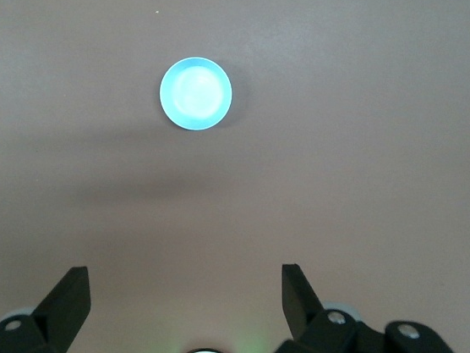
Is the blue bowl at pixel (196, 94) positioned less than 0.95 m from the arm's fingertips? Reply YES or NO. YES
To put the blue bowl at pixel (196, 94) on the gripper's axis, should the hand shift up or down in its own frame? up
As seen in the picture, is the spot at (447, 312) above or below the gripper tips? below
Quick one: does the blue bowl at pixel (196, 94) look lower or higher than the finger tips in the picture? higher
